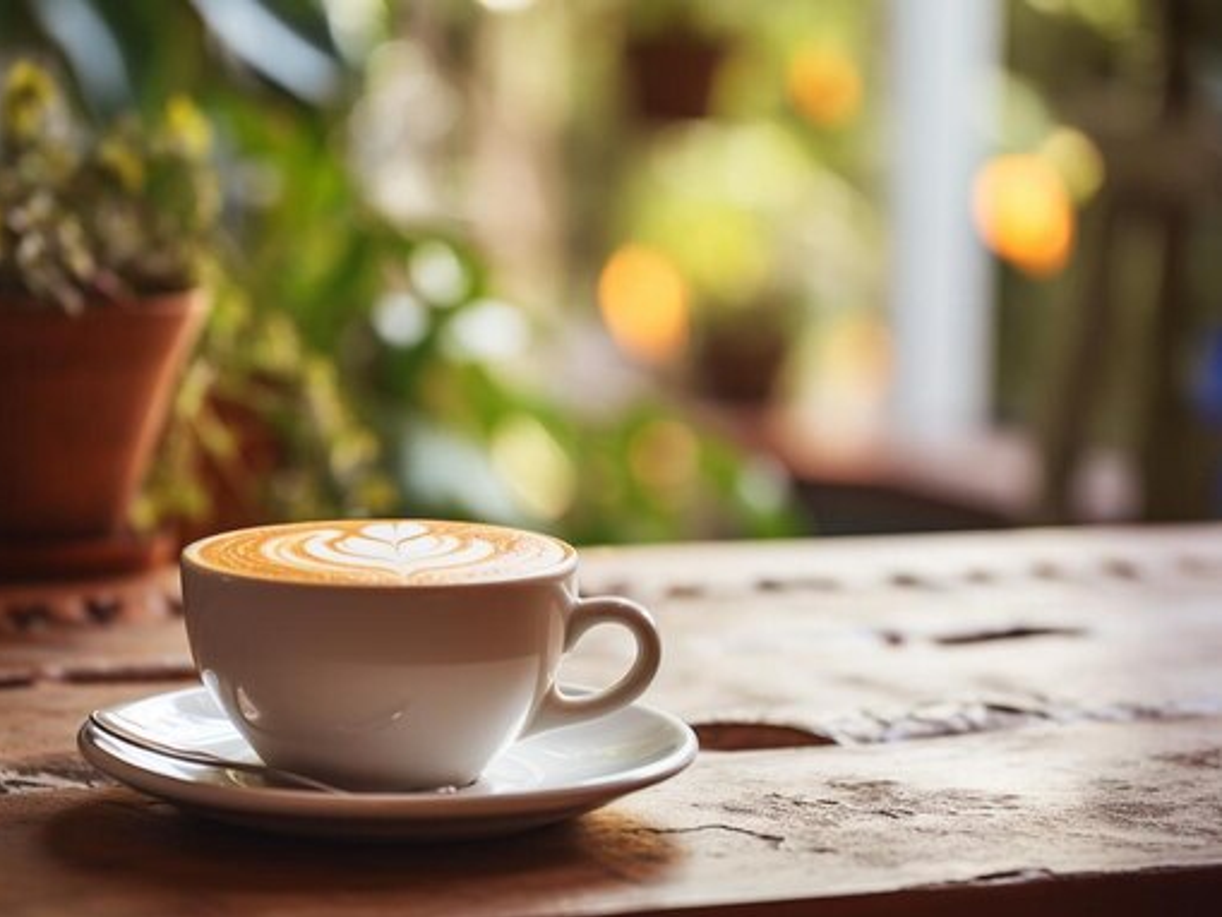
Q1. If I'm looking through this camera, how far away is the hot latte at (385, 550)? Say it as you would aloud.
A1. thirty-five inches

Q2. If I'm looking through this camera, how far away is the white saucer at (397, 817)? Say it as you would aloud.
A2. thirty-three inches

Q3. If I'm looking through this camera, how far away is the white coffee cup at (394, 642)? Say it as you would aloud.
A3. thirty-four inches

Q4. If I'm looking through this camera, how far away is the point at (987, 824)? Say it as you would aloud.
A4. thirty-five inches

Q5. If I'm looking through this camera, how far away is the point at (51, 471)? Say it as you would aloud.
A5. forty-nine inches

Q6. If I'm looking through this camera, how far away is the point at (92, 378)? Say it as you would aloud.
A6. forty-nine inches

